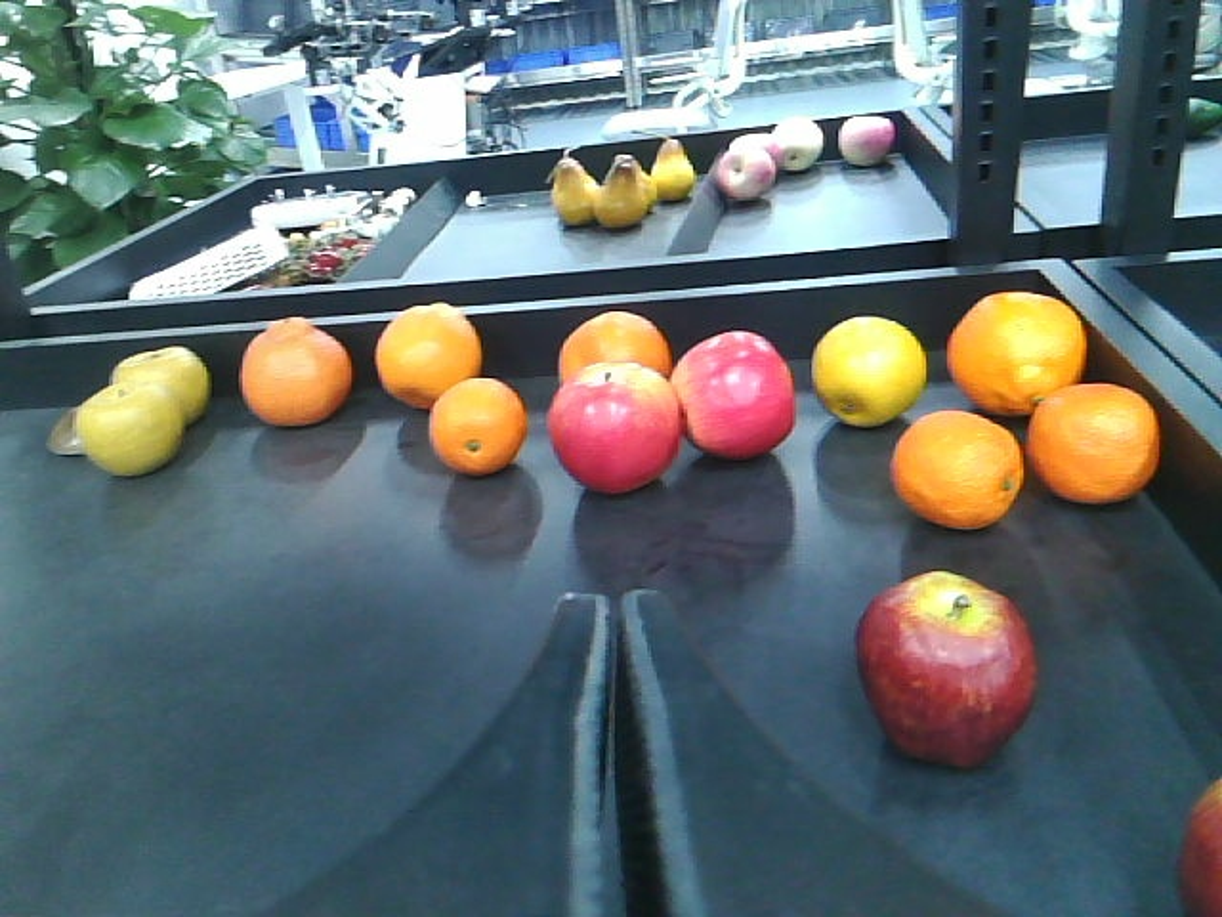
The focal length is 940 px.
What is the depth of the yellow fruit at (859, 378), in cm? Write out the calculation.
Physical size ≈ 8.1 cm
Edges: (829, 409), (907, 331)
Size in the image = sqrt((907 - 829)^2 + (409 - 331)^2) = 110 px
Depth = focal length * physical size / size in the image = 940 * 8.1 / 110 = 69.2 cm
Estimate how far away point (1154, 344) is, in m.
0.663
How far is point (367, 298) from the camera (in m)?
1.023
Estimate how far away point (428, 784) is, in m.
0.467
